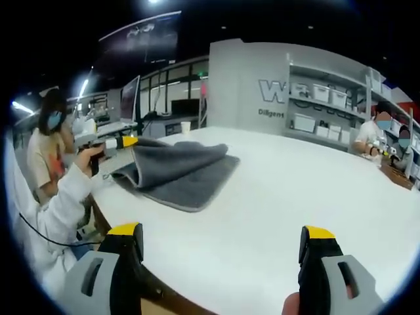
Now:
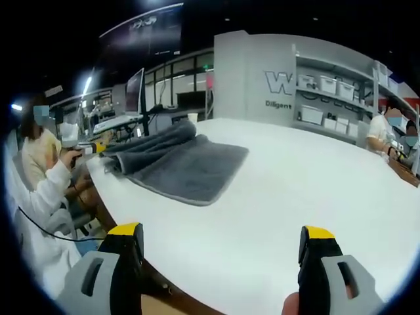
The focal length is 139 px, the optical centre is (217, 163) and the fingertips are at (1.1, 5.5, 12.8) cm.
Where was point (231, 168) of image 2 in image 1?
[223, 176]
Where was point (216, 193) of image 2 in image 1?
[208, 200]
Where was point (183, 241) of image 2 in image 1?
[176, 245]
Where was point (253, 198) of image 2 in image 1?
[244, 205]
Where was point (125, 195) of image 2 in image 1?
[120, 201]
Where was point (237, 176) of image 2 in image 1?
[229, 184]
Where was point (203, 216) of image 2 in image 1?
[196, 222]
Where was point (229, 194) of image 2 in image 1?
[221, 200]
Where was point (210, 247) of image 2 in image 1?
[203, 250]
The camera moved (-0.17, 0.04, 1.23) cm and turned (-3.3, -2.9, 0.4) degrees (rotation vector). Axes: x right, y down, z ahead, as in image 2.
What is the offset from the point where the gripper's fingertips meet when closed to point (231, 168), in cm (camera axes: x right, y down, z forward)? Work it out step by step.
Match in image 1: (223, 176)
Lens distortion: small
Corrected for the turn = (223, 176) rotated by (3.3, 2.9, -0.4) degrees = (230, 168)
Disparity in x = 230 − 231 = -1 px, too small to triangulate
Depth by eye ≈ 36.7 cm
Right of the camera ≈ 3.6 cm
Down from the camera ≈ 1.2 cm
Offset = (right, down, depth) − fingertips = (3.6, 1.2, 36.7) − (1.1, 5.5, 12.8) = (2.5, -4.3, 23.9) cm
Between the fingers? no
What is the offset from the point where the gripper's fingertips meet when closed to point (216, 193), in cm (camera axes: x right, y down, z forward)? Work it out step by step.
Match in image 1: (208, 200)
Lens distortion: small
Corrected for the turn = (208, 200) rotated by (3.3, 2.9, -0.4) degrees = (215, 192)
Disparity in x = 215 − 216 = -1 px, too small to triangulate
Depth by eye ≈ 27.1 cm
Right of the camera = (x − centre x) × depth / focal length = (216 − 217) × 27.1 / 139 = -0.2 cm
Down from the camera = (y − centre y) × depth / focal length = (193 − 163) × 27.1 / 139 = 5.8 cm
Offset = (right, down, depth) − fingertips = (-0.2, 5.8, 27.1) − (1.1, 5.5, 12.8) = (-1.3, 0.3, 14.3) cm
Between the fingers? no
